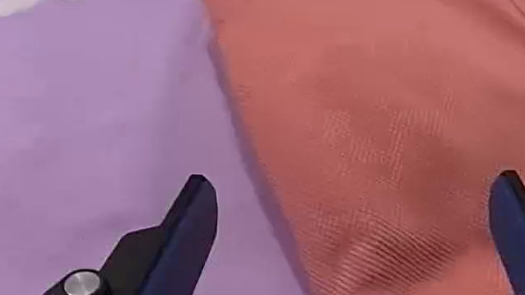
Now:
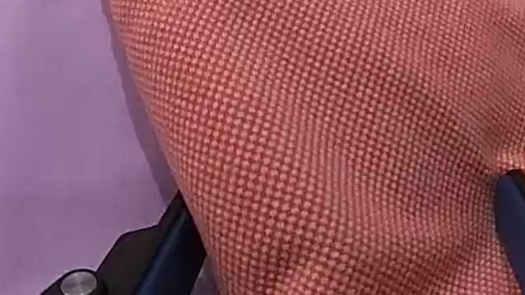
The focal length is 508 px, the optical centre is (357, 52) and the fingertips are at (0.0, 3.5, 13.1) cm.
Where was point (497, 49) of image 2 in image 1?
[495, 115]
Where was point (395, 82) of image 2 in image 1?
[426, 132]
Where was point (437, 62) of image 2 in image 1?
[456, 119]
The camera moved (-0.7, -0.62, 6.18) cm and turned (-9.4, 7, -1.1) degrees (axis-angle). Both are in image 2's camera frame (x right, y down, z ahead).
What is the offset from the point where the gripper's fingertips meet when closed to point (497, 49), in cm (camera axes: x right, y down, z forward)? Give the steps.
Match in image 1: (495, 115)
Lens distortion: small
Corrected for the turn = (495, 115) rotated by (9.4, -7, 1.1) degrees = (429, 33)
Parallax in x = 429 - 497 = -68 px
Pixels from centre = 429 - 357 = 72 px
Depth = (focal length * move right - pixels from centre * move ahead) / parallax = (508 * (-0.7) - 72 * 6.18) / (-68) = (-355.6 - 444.96) / (-68) = -800.56 / (-68) = 11.8 cm
Right of the camera = (x - centre x) * depth / focal length = (497 - 357) * 11.8 / 508 = 3.3 cm
Down from the camera = (y - centre y) * depth / focal length = (49 - 52) * 11.8 / 508 = -0.1 cm
From the fingertips = (right, down, depth) - fingertips = (3.3, -0.1, 11.8) - (0.0, 3.5, 13.1) = (3.3, -3.6, -1.3) cm
Between the fingers? no
